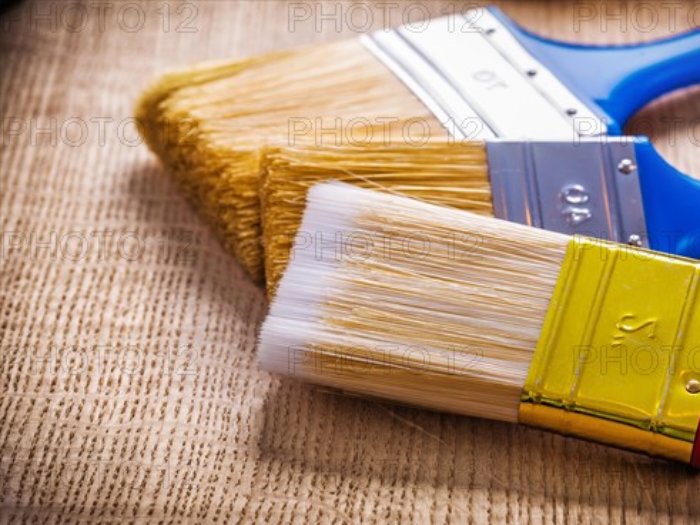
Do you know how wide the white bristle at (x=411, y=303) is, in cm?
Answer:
4.5 cm
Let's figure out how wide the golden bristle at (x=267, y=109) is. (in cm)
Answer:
6.4 cm
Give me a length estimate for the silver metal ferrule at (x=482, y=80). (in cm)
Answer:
6.7 cm
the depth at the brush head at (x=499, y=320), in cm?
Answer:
36.5 cm
